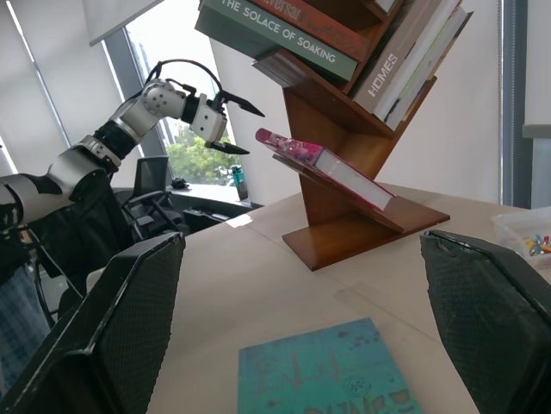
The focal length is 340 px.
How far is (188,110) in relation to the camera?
21.55 inches

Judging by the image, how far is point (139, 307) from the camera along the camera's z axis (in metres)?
0.07

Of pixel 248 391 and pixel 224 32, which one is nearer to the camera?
pixel 248 391

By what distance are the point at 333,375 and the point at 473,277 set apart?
0.998 feet

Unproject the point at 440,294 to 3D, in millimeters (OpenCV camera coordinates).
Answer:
(46, 23, 90)

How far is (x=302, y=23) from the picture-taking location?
1.450ft

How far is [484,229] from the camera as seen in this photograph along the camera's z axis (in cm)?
55.8

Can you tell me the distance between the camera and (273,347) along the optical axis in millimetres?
391

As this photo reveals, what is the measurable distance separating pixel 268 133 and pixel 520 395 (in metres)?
0.55

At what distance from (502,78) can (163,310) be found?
2.933 feet

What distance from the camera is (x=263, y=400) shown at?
33.1 centimetres

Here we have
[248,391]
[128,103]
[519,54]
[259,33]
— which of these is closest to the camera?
[248,391]

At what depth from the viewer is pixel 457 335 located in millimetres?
81

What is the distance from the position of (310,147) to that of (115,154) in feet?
1.04

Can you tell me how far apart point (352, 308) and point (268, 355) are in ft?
0.46

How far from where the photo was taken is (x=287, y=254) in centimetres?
64.0

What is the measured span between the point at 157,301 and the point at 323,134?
637 mm

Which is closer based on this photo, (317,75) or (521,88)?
(317,75)

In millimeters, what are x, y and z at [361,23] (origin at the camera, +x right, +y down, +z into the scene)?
(135, -274, 502)

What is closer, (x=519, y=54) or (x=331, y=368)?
(x=331, y=368)

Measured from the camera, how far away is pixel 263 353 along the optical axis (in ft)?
1.26

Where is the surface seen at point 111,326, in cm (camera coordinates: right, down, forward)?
(-2.9, 2.1, 6.1)

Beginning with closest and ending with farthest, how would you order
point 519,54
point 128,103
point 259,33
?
point 259,33, point 128,103, point 519,54
